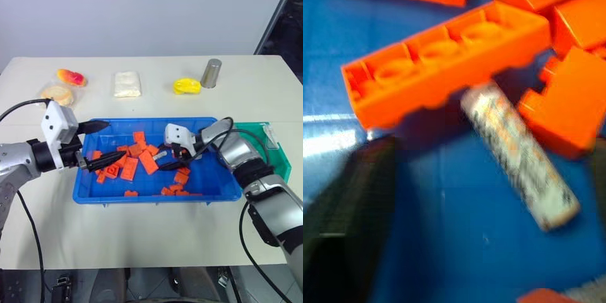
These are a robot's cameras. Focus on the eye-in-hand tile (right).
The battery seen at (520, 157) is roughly 1.3 cm across.
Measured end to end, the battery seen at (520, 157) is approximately 4.8 cm.
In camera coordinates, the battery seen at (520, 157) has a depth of 9.0 cm.
